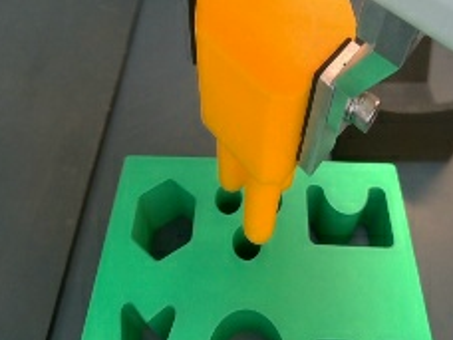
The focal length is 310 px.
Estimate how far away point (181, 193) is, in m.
0.265
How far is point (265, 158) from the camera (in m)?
0.131
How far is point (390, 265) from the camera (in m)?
0.217
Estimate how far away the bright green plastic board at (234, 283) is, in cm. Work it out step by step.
Physical size ≈ 22.6 cm
Edge pixels: (96, 283), (418, 283)
Size in the image = 418 - 96 = 322 px
Depth = focal length × physical size / size in the image = 310 × 22.6 / 322 = 21.8 cm
